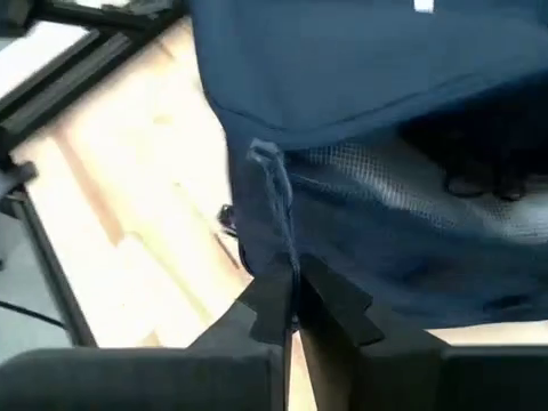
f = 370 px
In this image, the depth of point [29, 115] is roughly 17.0 inches.
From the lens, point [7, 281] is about 55.5 inches away.
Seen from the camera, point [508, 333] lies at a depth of 9.9 inches.
